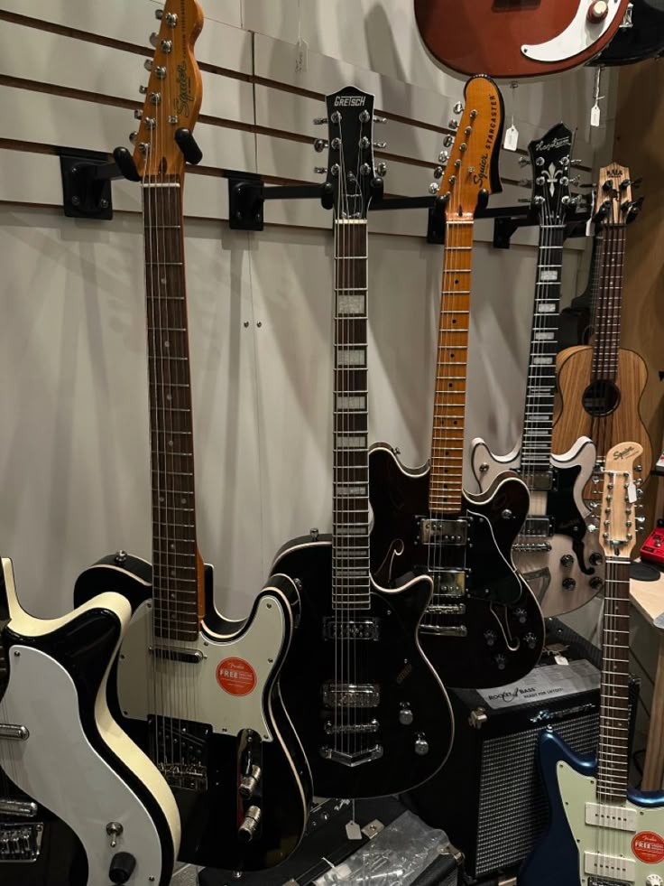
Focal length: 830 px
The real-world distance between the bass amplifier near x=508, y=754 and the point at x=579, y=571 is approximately 0.32 meters.
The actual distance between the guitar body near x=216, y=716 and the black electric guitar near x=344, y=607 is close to 0.22 meters.
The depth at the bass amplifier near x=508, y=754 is 1.28 meters.
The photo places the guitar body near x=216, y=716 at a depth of 1.05 meters.
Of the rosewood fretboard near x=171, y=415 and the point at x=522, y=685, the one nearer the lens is the rosewood fretboard near x=171, y=415.
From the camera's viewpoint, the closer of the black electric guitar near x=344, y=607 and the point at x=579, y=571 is the black electric guitar near x=344, y=607.
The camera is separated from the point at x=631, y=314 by 1.68 meters.
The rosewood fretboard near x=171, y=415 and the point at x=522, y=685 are 0.72 meters apart.
